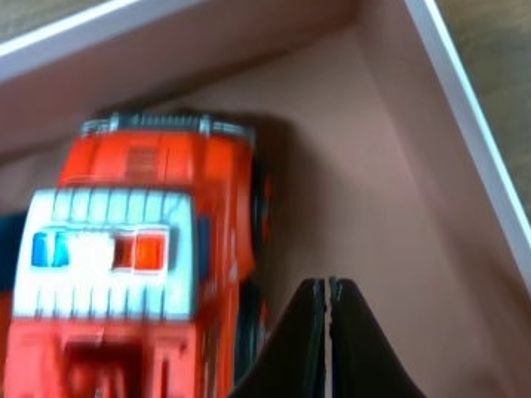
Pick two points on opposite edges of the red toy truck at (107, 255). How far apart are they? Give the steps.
Physical size ≈ 5.9 cm
Edges: (20, 253), (255, 261)
Apparent size = √((255 - 20)² + (261 - 253)²) = 235 px
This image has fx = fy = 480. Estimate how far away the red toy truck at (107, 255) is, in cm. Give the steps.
Depth = focal length · physical size / apparent size = 480 · 5.9 / 235 = 12.1 cm
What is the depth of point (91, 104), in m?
0.160
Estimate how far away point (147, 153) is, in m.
0.133
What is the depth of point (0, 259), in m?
0.140
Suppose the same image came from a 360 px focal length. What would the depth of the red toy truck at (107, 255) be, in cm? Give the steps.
Depth = focal length · physical size / apparent size = 360 · 5.9 / 235 = 9.0 cm
